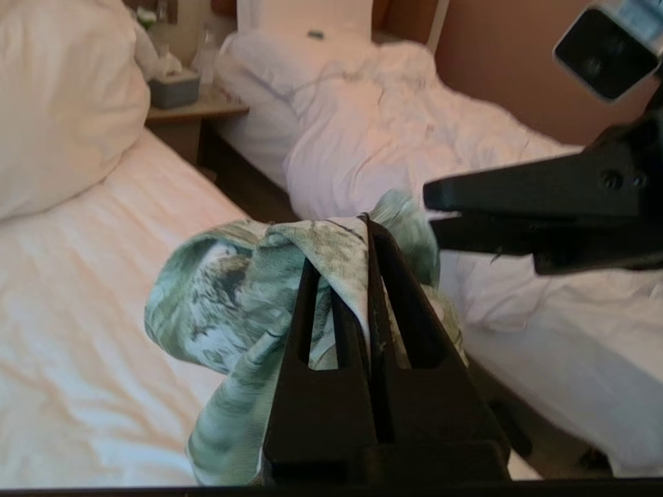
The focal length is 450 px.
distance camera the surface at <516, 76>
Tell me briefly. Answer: The surface at <516, 76> lies at roughly 7.5 ft from the camera.
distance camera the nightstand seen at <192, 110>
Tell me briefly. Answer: The nightstand seen at <192, 110> lies at roughly 4.8 ft from the camera.
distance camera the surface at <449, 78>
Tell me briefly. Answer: The surface at <449, 78> lies at roughly 8.2 ft from the camera.
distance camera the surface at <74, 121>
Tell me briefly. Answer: The surface at <74, 121> lies at roughly 2.5 ft from the camera.
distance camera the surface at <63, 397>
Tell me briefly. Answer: The surface at <63, 397> lies at roughly 1.7 ft from the camera.
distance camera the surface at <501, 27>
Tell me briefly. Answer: The surface at <501, 27> lies at roughly 7.4 ft from the camera.
